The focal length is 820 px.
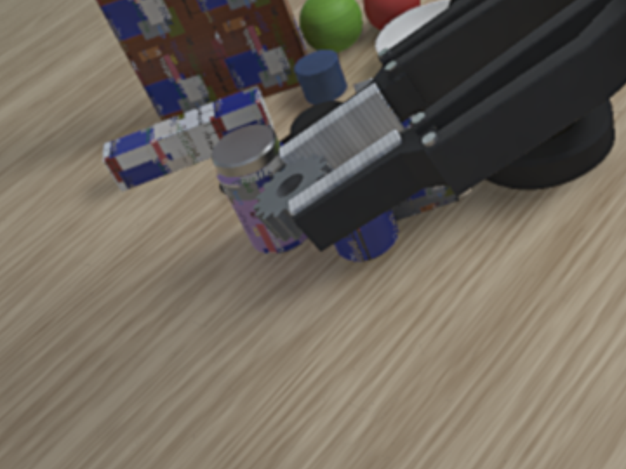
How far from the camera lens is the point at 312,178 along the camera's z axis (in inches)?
11.22

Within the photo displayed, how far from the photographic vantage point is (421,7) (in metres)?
1.011

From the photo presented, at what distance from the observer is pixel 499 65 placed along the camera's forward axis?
0.250m

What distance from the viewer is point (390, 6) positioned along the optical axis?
1020 millimetres

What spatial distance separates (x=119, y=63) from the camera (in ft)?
4.201

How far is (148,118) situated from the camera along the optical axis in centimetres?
111.0

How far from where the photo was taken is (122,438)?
688 millimetres

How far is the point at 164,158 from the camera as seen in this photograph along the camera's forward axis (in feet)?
3.186

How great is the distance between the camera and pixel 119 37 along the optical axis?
0.985 m
